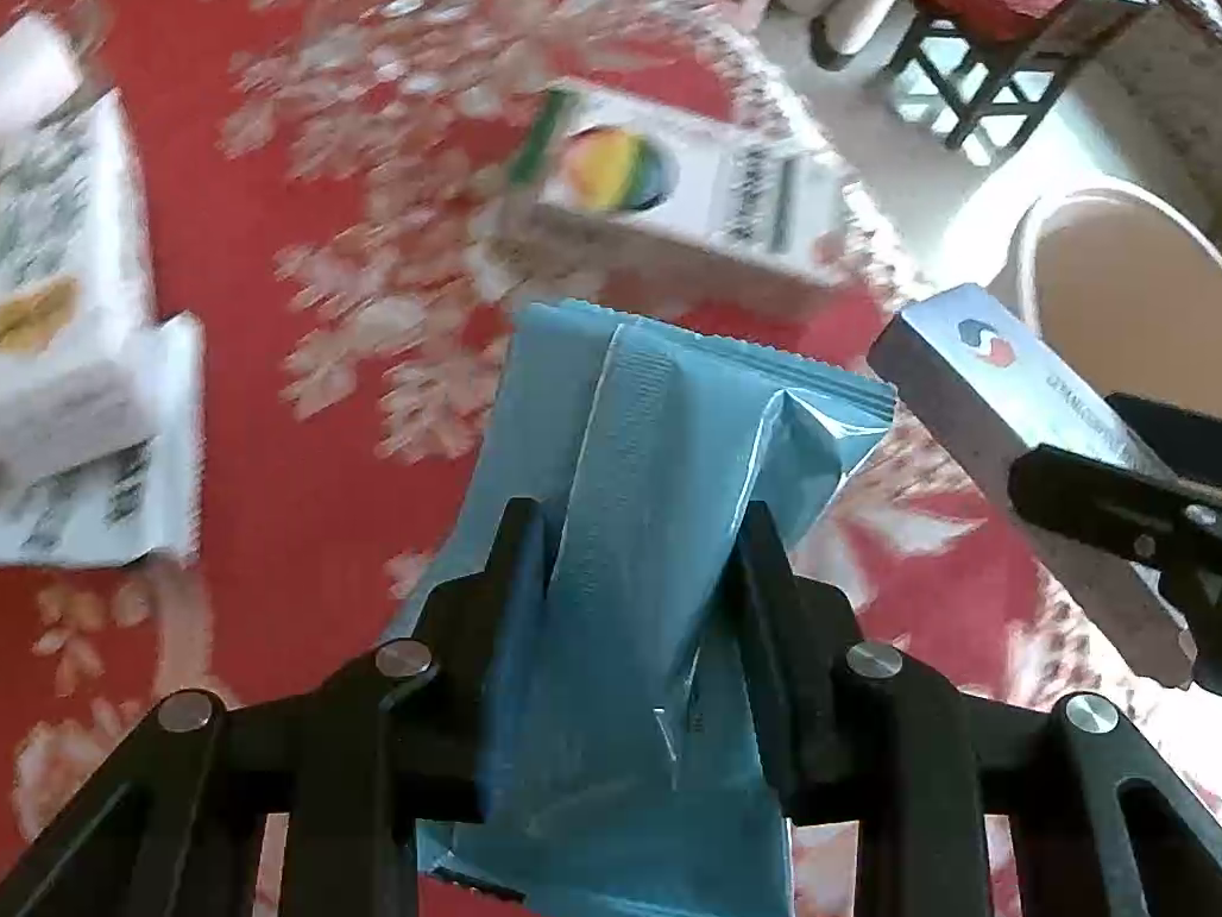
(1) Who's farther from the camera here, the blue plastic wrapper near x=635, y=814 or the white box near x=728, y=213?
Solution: white box
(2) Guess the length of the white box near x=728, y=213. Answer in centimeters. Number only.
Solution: 10.1
